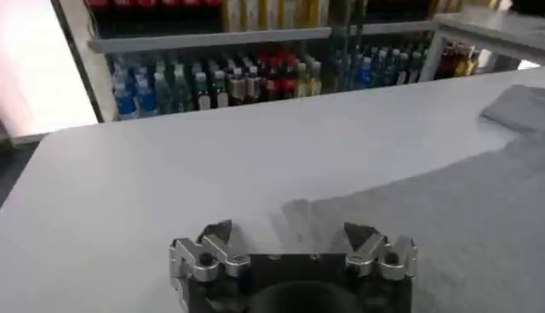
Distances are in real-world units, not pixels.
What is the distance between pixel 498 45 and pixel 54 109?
6.767ft

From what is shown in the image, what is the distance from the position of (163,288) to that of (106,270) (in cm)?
4.7

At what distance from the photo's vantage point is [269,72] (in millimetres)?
1161

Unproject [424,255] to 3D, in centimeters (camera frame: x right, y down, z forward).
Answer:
(11.6, 7.3, 21.4)

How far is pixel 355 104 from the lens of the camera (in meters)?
0.43

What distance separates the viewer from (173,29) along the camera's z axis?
3.178 ft

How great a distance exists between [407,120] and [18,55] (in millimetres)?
1778

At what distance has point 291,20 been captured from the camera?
3.561ft

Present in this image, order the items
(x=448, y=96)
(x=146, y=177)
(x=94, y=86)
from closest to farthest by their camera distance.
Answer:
(x=146, y=177) < (x=448, y=96) < (x=94, y=86)

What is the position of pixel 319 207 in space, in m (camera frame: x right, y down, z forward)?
(0.042, 0.042, 0.254)

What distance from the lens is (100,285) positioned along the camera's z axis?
0.19 m

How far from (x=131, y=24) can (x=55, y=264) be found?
97.2 centimetres

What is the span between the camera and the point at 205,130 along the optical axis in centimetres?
35.5

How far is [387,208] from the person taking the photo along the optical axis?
25.3 cm

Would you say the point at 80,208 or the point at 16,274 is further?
the point at 80,208

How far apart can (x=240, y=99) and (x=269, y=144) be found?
2.886 feet

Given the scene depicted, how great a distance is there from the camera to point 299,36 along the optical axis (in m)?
1.11

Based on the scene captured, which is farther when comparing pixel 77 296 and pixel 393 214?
pixel 393 214

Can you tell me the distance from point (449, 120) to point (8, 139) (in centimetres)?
206.4

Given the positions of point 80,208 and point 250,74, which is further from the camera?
point 250,74

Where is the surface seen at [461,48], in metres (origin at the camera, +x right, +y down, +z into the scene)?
(1.016, -0.607, 1.507)

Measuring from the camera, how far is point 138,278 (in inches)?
7.68

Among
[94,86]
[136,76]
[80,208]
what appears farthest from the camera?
[136,76]
